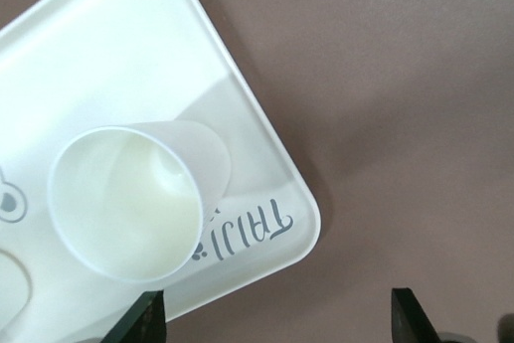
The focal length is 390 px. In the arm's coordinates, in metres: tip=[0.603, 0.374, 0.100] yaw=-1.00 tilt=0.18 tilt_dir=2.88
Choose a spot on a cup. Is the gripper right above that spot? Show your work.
Cup: at (118, 211)
Where the gripper would land: (305, 211)
Error right in the image: about -0.103 m
Error up in the image: about 0.015 m
Image right, in the arm's axes = (cos(yaw), sin(yaw)) = (cos(-1.00), sin(-1.00)) = (0.540, -0.841)
Image up, in the arm's axes = (-sin(yaw), cos(yaw)) = (0.841, 0.540)
Move = error right * image right + error up * image up = -0.103 * (0.540, -0.841) + 0.015 * (0.841, 0.540) = (-0.043, 0.095) m
New position = tip + move = (0.603, 0.374) + (-0.043, 0.095) = (0.560, 0.469) m
Length of the move = sqrt((-0.043)^2 + 0.095^2) = 0.104 m
Lined up (within 0.02 m)? 0.104 >= 0.02, so no
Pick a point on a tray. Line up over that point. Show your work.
Tray: at (120, 47)
Where the gripper would land: (305, 211)
Error right in the image: about -0.116 m
Error up in the image: about 0.108 m
Image right, in the arm's axes = (cos(yaw), sin(yaw)) = (cos(-1.00), sin(-1.00)) = (0.540, -0.841)
Image up, in the arm's axes = (-sin(yaw), cos(yaw)) = (0.841, 0.540)
Move = error right * image right + error up * image up = -0.116 * (0.540, -0.841) + 0.108 * (0.841, 0.540) = (0.028, 0.156) m
New position = tip + move = (0.603, 0.374) + (0.028, 0.156) = (0.631, 0.530) m
Length of the move = sqrt(0.028^2 + 0.156^2) = 0.158 m
Lined up before the move (within 0.02 m)? 0.158 >= 0.02, so no
